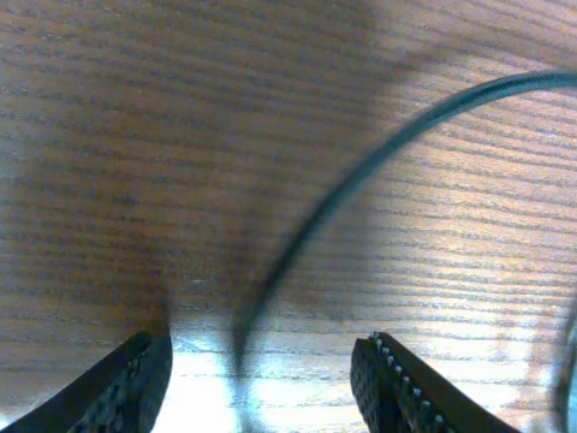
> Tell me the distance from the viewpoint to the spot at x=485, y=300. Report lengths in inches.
around 5.1 inches
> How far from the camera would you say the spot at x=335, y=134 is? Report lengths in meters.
around 0.102 meters
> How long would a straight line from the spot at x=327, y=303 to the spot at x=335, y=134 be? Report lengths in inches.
around 1.8 inches
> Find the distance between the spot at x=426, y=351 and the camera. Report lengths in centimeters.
around 12.5 centimeters
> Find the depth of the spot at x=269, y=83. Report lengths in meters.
around 0.094 meters
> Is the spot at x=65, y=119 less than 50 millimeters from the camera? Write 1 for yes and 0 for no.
0
